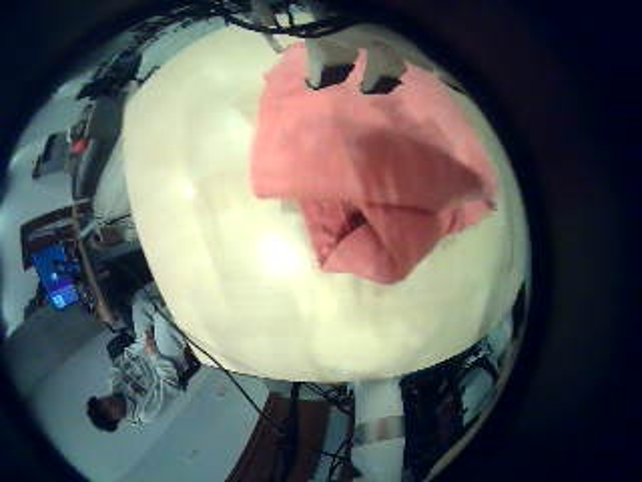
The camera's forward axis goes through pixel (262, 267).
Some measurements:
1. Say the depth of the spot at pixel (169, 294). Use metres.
Looks like 0.286 m.
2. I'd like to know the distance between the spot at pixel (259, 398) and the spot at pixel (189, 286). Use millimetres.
They're about 1654 mm apart.
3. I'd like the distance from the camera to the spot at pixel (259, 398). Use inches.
Around 48.5 in.
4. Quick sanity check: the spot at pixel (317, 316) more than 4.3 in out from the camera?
yes
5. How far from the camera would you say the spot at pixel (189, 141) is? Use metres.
0.154 m from the camera.
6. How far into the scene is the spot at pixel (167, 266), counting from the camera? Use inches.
10.0 in from the camera.
